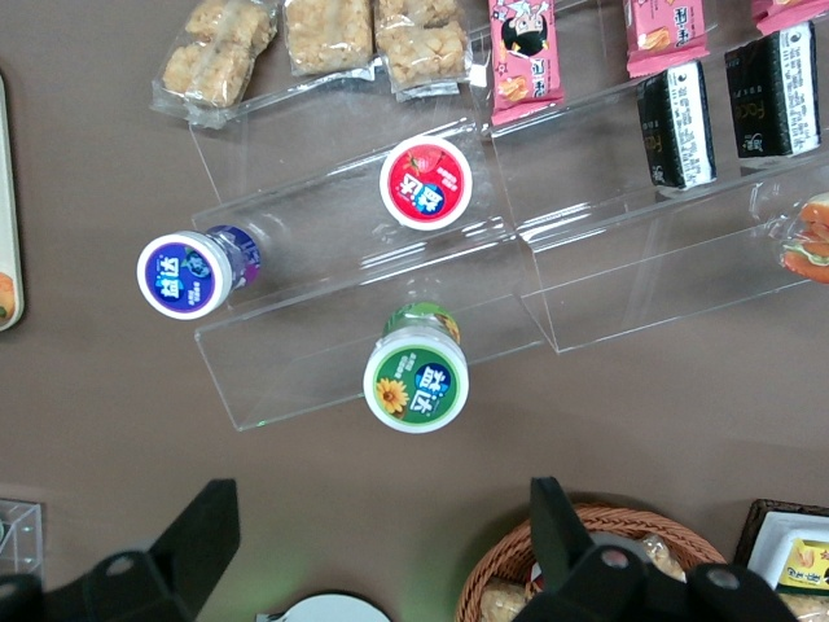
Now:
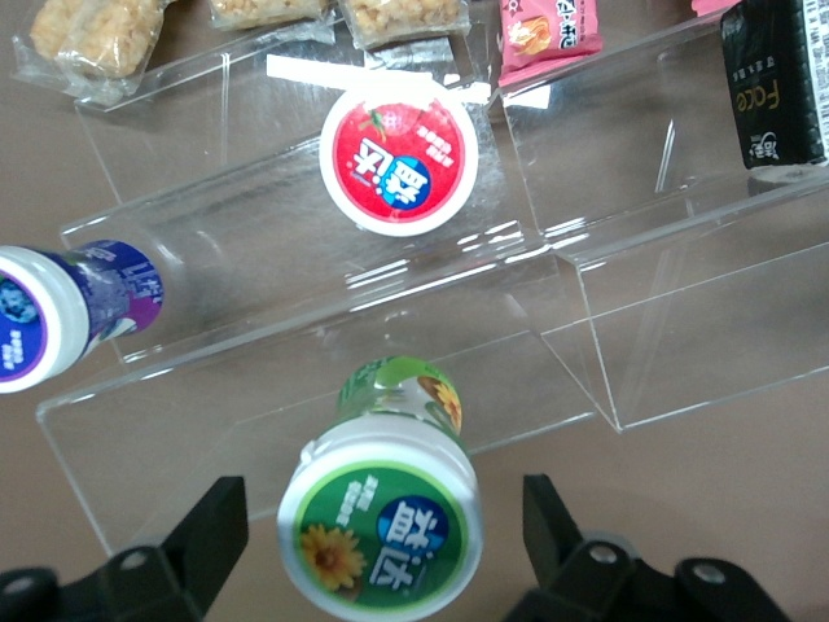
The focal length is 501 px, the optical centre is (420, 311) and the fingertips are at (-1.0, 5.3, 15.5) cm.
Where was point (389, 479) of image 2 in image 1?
[421, 354]
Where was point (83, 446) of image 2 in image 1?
[222, 355]
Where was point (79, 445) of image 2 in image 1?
[220, 354]
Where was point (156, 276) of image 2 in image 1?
[257, 250]
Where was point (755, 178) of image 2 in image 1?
[659, 192]
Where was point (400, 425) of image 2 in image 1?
[426, 330]
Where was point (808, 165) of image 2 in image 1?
[679, 188]
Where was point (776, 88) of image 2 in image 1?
[660, 140]
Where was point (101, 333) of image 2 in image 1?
[233, 286]
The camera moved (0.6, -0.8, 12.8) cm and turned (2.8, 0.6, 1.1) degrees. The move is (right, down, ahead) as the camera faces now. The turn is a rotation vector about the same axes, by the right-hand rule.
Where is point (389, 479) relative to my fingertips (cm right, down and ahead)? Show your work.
In image 1: (421, 354)
Lens distortion: small
Without the rotation = (421, 354) rotated by (-2.8, -0.6, -1.1) degrees = (417, 379)
Parallax in y = 379 - 479 = -100 px
Pixels from centre = 379 - 311 = 68 px
Depth = (focal length * move down - pixels from centre * move ahead) / parallax = (501 * (-0.8) - 68 * 12.8) / (-100) = (-400.8 - 870.4) / (-100) = -1271.2 / (-100) = 12.7 cm
Right of the camera = (x - centre x) * depth / focal length = (389 - 420) * 12.7 / 501 = -0.8 cm
Down from the camera = (y - centre y) * depth / focal length = (479 - 311) * 12.7 / 501 = 4.3 cm
From the fingertips = (right, down, depth) - fingertips = (-0.8, 4.3, 12.7) - (-1.0, 5.3, 15.5) = (0.2, -1.0, -2.8) cm
Is that point where the fingertips would close? maybe
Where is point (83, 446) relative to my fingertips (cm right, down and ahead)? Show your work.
In image 1: (222, 355)
Lens distortion: small
Without the rotation = (222, 355) rotated by (-2.8, -0.6, -1.1) degrees = (216, 384)
Parallax in x = 216 - 83 = 133 px
Pixels from centre = 216 - 420 = -204 px
Depth = (focal length * move right - pixels from centre * move ahead) / parallax = (501 * 0.6 - (-204) * 12.8) / 133 = (300.6 - (-2611.2)) / 133 = 2911.8 / 133 = 21.9 cm
Right of the camera ~ -14.9 cm
Down from the camera ~ 6.0 cm
From the fingertips = (right, down, depth) - fingertips = (-14.9, 6.0, 21.9) - (-1.0, 5.3, 15.5) = (-13.9, 0.7, 6.4) cm
Is that point where the fingertips would close? no
